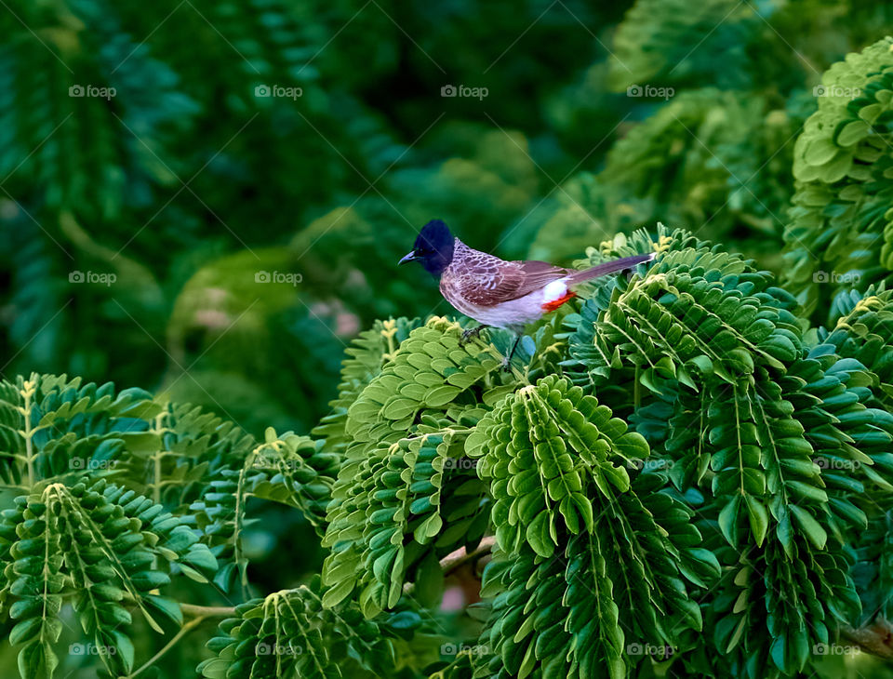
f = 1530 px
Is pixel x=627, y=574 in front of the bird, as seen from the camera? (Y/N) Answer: Y
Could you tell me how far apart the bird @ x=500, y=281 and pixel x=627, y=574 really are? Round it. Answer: about 30 cm
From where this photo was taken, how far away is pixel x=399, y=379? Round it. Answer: about 104 cm
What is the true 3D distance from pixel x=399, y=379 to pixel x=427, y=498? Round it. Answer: about 10 cm
